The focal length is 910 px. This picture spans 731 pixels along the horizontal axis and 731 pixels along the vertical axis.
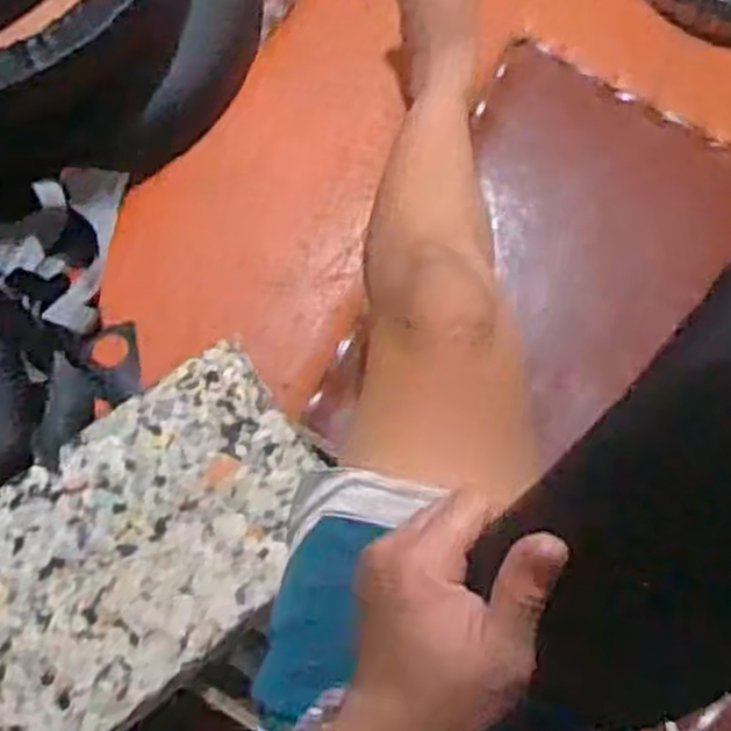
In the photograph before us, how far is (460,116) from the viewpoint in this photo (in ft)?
2.868

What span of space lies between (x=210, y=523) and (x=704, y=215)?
599 millimetres

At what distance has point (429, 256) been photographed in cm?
65.2

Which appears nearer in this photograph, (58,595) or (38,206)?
(58,595)

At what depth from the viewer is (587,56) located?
1005mm

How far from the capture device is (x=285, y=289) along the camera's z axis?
3.068 feet

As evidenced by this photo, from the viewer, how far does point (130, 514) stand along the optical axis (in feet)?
2.431

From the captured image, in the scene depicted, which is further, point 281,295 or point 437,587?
point 281,295

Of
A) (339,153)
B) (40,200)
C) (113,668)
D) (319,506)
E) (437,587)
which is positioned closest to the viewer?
(437,587)

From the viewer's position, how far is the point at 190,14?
91.2 cm

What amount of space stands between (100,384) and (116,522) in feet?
0.636

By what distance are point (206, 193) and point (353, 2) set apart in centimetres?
27.6

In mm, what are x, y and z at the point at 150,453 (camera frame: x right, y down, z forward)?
(-170, 68, 752)

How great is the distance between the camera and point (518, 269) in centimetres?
92.3

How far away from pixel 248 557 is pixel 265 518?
0.031 m

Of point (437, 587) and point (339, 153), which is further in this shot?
point (339, 153)

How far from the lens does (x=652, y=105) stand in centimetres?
99.9

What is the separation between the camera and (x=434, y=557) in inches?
16.44

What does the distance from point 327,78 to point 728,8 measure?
46.2 centimetres

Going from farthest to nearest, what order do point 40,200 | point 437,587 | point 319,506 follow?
point 40,200, point 319,506, point 437,587

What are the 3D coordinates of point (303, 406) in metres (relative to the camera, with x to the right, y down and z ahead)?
(-0.058, 0.037, 0.884)

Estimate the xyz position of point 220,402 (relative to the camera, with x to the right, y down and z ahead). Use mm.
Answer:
(-118, 28, 764)

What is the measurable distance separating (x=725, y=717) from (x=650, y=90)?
640mm
